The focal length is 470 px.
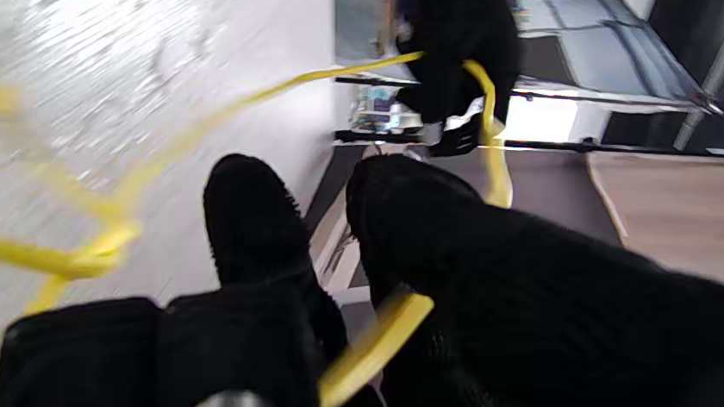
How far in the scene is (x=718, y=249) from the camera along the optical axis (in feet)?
2.66

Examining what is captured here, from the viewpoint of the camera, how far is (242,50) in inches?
18.98

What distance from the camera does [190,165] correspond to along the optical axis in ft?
1.33

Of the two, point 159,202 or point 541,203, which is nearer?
point 159,202

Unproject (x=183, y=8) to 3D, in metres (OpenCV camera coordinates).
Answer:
(-0.139, -0.152, 0.363)

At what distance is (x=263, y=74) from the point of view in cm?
54.4

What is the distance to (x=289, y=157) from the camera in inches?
27.05

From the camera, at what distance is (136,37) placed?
1.023 feet

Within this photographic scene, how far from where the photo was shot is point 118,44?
11.61 inches

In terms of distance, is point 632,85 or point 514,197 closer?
point 514,197

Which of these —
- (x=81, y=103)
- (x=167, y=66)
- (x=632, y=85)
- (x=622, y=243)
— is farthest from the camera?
(x=632, y=85)

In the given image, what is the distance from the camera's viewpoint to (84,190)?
0.914ft

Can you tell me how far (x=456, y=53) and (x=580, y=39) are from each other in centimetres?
209.2

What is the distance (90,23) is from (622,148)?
1139 mm

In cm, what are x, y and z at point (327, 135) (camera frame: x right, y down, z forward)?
(-6.8, -13.5, 93.8)

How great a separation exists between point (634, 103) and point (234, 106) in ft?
5.32

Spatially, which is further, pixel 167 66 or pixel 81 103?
pixel 167 66

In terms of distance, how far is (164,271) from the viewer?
0.38 meters

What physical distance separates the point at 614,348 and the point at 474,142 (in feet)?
1.06

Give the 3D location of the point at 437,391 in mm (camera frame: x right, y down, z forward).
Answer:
(16, 40, 100)

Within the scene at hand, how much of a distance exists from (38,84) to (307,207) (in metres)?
0.61

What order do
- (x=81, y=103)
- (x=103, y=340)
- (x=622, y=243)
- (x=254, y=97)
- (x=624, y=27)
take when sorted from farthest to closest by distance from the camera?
(x=624, y=27), (x=622, y=243), (x=254, y=97), (x=81, y=103), (x=103, y=340)

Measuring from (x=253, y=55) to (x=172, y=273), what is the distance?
0.26 metres
